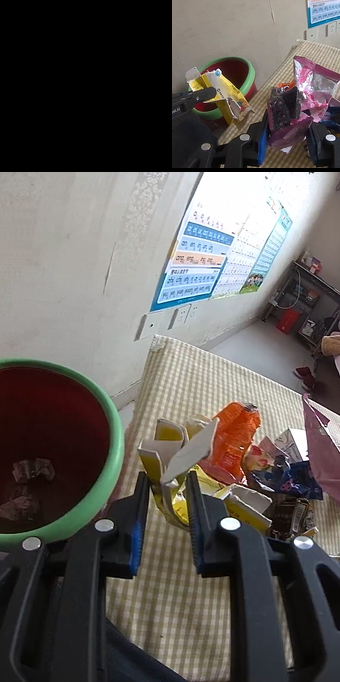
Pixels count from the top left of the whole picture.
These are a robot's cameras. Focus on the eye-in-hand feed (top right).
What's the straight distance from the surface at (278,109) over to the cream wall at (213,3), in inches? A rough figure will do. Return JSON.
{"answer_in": 19}
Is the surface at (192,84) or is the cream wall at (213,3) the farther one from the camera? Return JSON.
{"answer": "cream wall at (213,3)"}
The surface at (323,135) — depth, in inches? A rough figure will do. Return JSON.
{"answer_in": 3}
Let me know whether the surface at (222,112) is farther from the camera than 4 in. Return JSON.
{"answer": true}
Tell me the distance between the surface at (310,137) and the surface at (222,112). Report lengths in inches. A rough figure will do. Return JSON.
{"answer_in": 6}
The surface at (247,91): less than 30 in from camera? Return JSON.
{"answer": true}
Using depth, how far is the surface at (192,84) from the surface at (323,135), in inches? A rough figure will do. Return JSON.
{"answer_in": 7}
